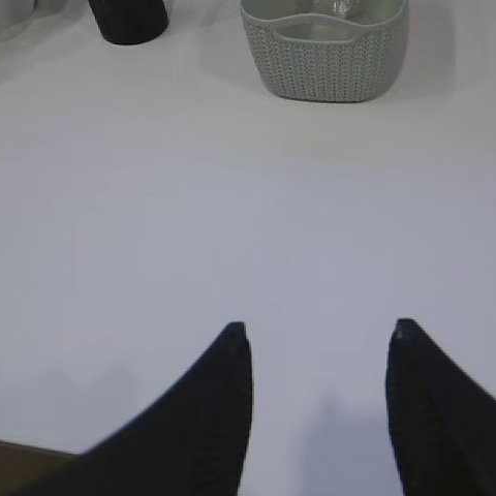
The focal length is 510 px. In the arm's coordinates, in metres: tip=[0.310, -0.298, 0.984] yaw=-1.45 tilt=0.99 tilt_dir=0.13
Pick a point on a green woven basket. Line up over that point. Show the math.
Green woven basket: at (324, 56)
Where the gripper would land: (315, 462)
Error right in the picture ≈ 0.012 m
Error up in the picture ≈ 0.334 m
Picture right, in the arm's axes = (cos(yaw), sin(yaw)) = (cos(-1.45), sin(-1.45)) = (0.121, -0.993)
Picture up, in the arm's axes = (-sin(yaw), cos(yaw)) = (0.993, 0.121)
Move = error right * picture right + error up * picture up = 0.012 * (0.121, -0.993) + 0.334 * (0.993, 0.121) = (0.333, 0.028) m
Target = tip + move = (0.310, -0.298) + (0.333, 0.028) = (0.643, -0.270) m
Distance to move = sqrt(0.333^2 + 0.028^2) = 0.334 m
Lined up to begin with (within 0.02 m)? 0.334 >= 0.02, so no
